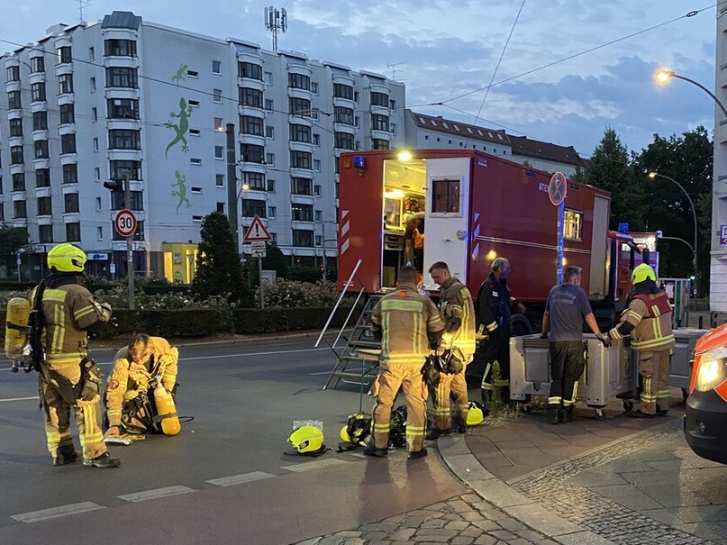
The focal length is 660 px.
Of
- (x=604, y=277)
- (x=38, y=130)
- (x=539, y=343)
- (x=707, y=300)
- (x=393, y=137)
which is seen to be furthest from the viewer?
(x=393, y=137)

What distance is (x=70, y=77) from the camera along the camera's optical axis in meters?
57.0

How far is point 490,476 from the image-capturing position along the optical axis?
5.44 metres

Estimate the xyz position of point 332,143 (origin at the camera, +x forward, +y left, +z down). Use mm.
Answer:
(67635, 3128, -13197)

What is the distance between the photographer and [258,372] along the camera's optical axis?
12.1 m

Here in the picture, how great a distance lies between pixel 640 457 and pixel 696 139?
60.2 metres

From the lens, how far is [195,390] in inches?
400

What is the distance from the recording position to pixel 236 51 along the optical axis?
198 ft

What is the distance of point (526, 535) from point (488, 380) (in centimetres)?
420

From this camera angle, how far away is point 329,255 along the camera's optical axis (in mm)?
68650

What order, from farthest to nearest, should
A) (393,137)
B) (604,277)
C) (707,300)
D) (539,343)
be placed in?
1. (393,137)
2. (707,300)
3. (604,277)
4. (539,343)

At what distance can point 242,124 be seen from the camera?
6058cm

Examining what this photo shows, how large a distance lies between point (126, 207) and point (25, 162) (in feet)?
173

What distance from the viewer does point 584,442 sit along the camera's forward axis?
21.3 feet

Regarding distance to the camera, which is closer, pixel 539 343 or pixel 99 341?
pixel 539 343

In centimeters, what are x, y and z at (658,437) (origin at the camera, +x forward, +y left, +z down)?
(659, -299, 167)

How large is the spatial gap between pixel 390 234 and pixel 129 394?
17.6 feet

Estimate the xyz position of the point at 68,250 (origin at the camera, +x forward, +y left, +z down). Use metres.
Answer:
(6.09, 2.71, -0.20)

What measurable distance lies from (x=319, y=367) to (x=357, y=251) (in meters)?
3.04

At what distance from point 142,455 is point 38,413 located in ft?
9.31

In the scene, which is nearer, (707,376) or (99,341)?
(707,376)

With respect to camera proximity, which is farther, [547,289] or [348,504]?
[547,289]

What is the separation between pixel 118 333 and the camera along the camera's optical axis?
16993 mm
